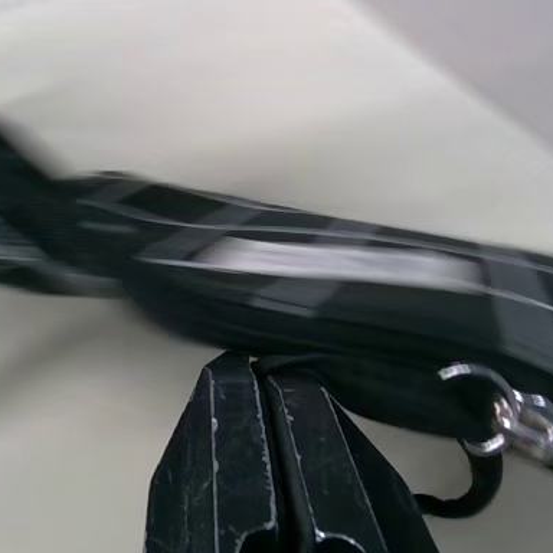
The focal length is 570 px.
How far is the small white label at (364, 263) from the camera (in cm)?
10.7
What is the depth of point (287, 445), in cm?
6.8
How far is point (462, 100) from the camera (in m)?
0.28
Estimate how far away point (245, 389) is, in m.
0.08
